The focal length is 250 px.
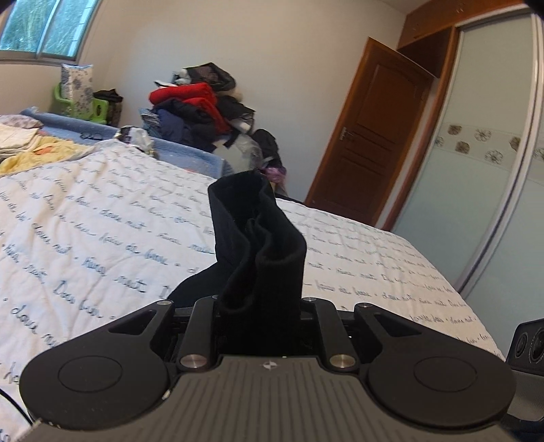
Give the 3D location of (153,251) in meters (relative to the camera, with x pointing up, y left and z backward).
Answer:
(-0.036, 0.189, -0.387)

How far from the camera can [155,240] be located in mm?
415

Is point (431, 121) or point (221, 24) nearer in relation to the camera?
point (431, 121)

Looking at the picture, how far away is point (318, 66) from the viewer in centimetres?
223.6

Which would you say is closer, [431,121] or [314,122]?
[431,121]

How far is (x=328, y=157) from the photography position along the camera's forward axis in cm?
256.8

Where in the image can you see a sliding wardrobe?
(490, 153)

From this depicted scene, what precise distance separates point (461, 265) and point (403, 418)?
1.270 meters

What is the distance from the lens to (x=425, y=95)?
223.4cm

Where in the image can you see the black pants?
[258,245]

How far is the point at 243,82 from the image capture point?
2.298m

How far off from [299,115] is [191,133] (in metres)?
1.207

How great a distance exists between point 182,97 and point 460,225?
216.2 cm

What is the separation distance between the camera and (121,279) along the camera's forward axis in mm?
311

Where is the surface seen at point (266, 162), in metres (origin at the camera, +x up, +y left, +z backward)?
(0.626, 0.026, -2.345)

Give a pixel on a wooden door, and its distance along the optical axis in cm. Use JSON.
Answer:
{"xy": [370, 129], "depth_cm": 244.4}

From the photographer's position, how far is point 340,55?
85.75 inches

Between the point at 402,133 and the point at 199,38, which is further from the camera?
the point at 402,133

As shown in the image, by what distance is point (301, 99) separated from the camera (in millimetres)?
2382

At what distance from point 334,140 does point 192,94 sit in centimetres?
150.0
